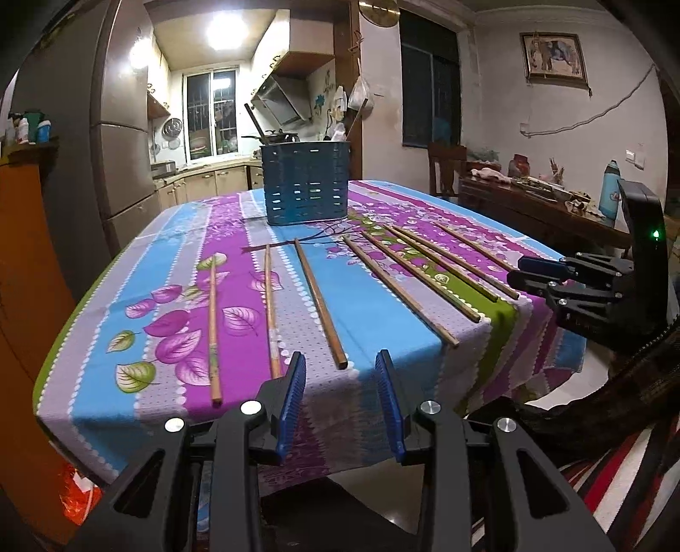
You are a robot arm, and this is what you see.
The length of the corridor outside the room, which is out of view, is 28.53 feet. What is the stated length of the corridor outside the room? The stated length of the corridor is 28.53 feet.
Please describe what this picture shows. The picture shows a home interior in which robotic grippers are positioned around a table with a patterned cloth, several thin rods and a basket, with a kitchen in the background.
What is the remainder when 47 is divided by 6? Five
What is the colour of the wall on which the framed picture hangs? White or off-white
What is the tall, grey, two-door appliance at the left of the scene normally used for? It is normally used for keeping food cold and fresh.
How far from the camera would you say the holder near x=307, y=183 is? 40.7 centimetres
